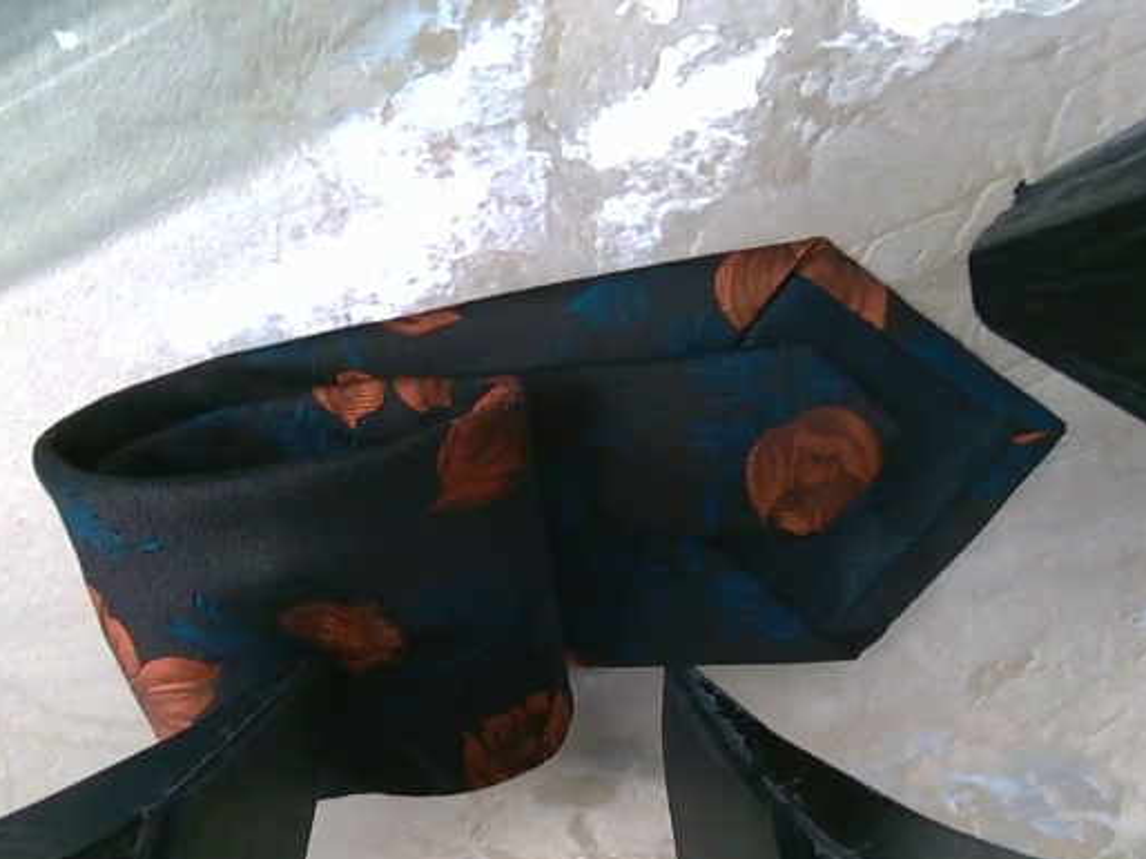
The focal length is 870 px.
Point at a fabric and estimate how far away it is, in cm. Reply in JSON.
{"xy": [721, 458], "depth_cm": 15.0}
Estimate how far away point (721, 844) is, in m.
0.103
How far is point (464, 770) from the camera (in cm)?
14.8
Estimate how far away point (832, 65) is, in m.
0.144
